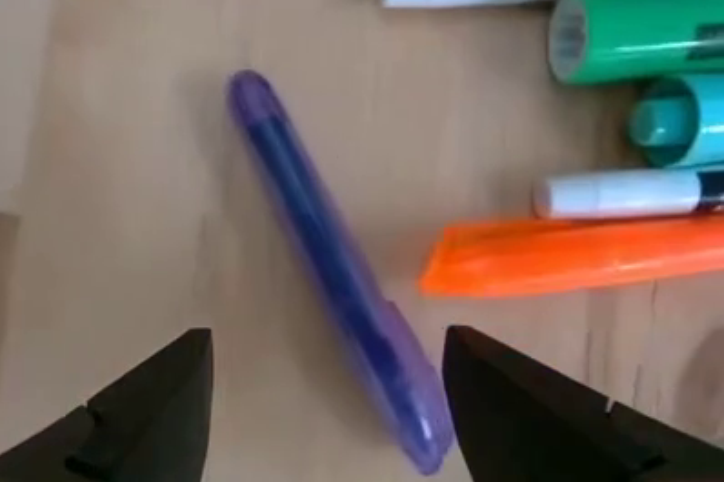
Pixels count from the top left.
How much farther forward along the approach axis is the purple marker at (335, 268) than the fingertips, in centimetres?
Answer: roughly 1.7 cm
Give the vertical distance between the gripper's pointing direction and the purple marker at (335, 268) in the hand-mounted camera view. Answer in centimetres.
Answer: 1.0 cm up
